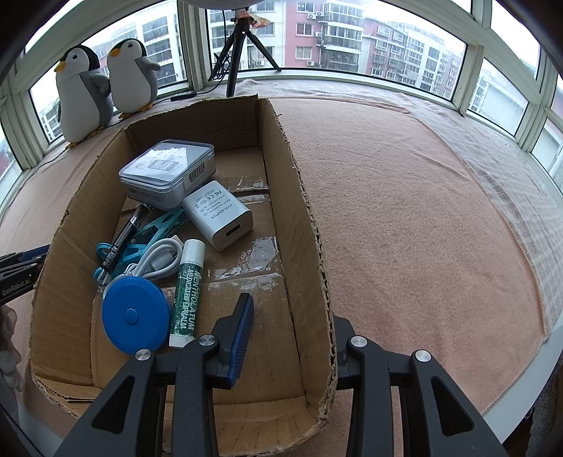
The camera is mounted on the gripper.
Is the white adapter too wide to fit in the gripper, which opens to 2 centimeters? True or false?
True.
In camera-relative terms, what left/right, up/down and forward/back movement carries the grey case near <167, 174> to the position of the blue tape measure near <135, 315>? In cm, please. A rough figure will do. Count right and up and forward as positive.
[+0, -10, -4]
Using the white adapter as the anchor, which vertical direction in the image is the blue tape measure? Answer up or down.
down
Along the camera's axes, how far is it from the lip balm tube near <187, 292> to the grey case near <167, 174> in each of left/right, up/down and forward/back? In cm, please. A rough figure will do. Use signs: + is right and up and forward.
[-3, +8, +3]
